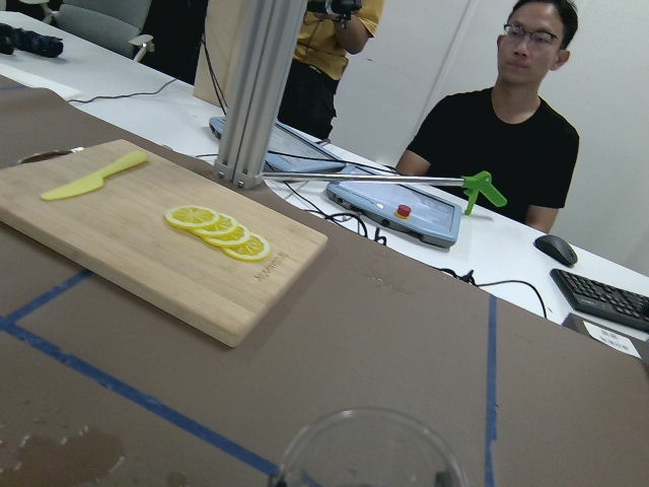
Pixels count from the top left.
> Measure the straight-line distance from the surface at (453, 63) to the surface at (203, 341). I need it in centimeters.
223.8
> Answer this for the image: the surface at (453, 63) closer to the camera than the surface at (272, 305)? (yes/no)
no
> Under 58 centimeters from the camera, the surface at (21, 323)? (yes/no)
yes
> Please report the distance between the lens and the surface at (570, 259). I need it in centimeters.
112.2
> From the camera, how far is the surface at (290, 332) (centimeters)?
45.5
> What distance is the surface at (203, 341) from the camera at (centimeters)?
41.0
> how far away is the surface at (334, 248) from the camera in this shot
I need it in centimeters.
62.3
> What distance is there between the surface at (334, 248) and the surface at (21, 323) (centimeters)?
36.2
